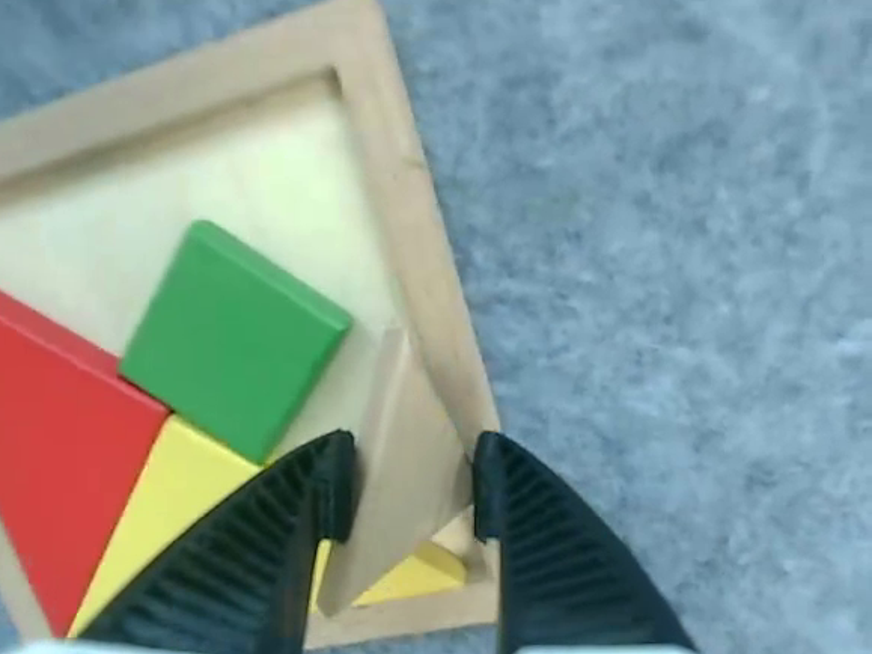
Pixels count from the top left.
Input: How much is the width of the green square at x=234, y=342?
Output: Best guess: 3.4 centimetres.
